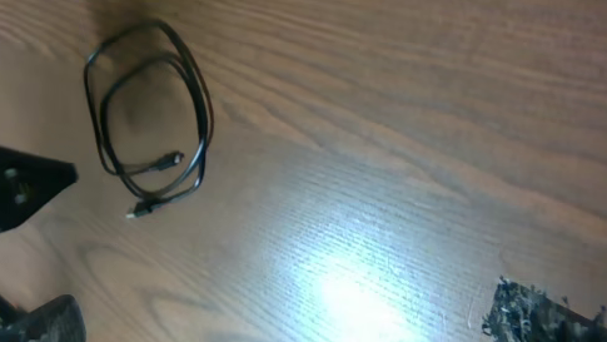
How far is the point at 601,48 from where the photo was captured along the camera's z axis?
236 millimetres

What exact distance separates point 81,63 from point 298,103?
26.7 centimetres

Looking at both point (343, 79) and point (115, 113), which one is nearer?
point (343, 79)

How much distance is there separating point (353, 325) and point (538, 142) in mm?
187

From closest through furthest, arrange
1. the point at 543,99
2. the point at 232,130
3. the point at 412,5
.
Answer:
the point at 543,99
the point at 412,5
the point at 232,130

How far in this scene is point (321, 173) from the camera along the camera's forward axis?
319mm

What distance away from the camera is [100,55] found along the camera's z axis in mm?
413

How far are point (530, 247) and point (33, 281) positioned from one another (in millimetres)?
598

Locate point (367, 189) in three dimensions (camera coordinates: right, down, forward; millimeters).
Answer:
(47, 14, 304)

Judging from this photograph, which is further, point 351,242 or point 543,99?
point 351,242

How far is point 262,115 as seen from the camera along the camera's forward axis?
1.104ft

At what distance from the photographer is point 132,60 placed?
1.292 ft

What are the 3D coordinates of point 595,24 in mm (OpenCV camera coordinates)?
(159, -80, 236)

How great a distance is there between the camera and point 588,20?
237 mm

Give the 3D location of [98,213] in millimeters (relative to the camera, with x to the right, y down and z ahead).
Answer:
(-237, 49, 450)

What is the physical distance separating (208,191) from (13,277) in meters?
0.41

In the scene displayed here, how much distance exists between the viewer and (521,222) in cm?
26.3

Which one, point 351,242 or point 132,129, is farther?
point 132,129

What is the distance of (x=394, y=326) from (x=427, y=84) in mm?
178

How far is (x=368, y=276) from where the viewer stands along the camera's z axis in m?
0.31

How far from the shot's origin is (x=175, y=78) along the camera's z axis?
372 millimetres

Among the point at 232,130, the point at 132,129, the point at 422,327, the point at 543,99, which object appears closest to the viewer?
the point at 543,99

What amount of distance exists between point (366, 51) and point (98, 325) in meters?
0.45
